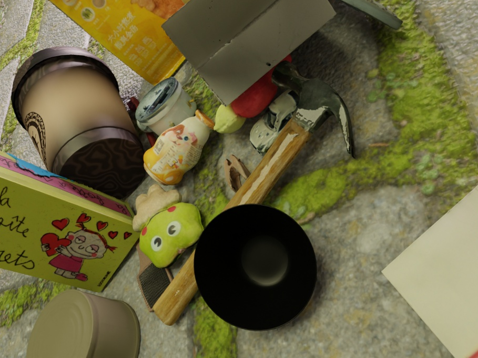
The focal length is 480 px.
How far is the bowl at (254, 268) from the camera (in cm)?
49.6
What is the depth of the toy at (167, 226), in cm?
62.5
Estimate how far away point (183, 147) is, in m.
0.626
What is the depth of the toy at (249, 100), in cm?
61.2
